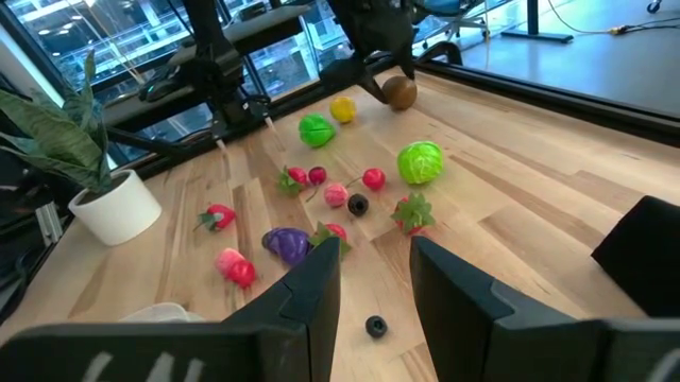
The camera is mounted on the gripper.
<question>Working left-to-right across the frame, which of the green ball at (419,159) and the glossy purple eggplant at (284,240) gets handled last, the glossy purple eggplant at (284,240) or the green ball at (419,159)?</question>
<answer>the green ball</answer>
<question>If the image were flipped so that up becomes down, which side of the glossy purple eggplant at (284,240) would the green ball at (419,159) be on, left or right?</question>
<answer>right</answer>
